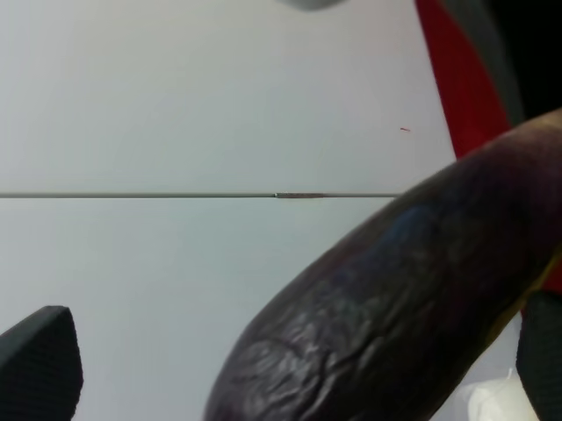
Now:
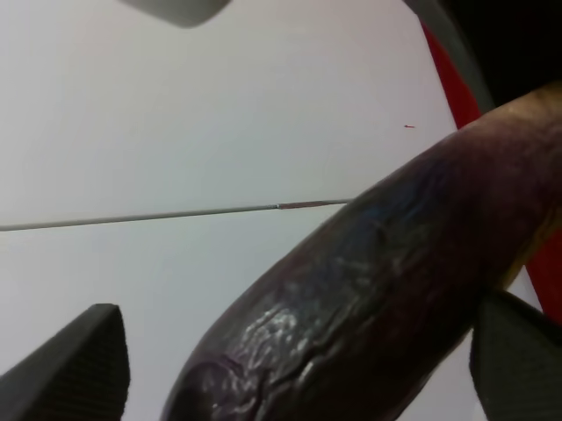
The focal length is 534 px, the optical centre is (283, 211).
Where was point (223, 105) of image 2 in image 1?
[230, 94]
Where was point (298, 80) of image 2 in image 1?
[303, 76]
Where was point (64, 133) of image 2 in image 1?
[74, 107]
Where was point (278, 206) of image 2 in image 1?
[276, 195]
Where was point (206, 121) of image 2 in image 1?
[213, 108]
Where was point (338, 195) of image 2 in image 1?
[335, 189]
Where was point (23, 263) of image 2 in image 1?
[26, 230]
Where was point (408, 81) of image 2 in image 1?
[407, 86]
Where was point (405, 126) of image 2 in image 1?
[400, 129]
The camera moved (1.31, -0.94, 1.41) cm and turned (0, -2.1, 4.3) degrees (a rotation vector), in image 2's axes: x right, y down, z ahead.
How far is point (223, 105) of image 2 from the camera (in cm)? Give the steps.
Match in image 1: (230, 94)
Lens distortion: small
Corrected for the turn = (230, 94) rotated by (0, 2.1, -4.3) degrees = (241, 98)
Parallax in x = 241 − 223 = 18 px
Pixels from centre = 241 − 283 = -42 px
Depth = (focal length × move right − pixels from centre × move ahead) ÷ parallax = (534 × 1.31 − (-42) × 1.41) ÷ 18 = (699.54 − (-59.22)) ÷ 18 = 758.76 ÷ 18 = 42.2 cm
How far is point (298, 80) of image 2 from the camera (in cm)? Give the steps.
Match in image 1: (303, 76)
Lens distortion: small
Corrected for the turn = (303, 76) rotated by (0, 2.1, -4.3) degrees = (312, 74)
Parallax in x = 312 − 298 = 14 px
Pixels from centre = 312 − 283 = 29 px
Depth = (focal length × move right − pixels from centre × move ahead) ÷ parallax = (534 × 1.31 − 29 × 1.41) ÷ 14 = (699.54 − 40.89) ÷ 14 = 658.65 ÷ 14 = 47.0 cm
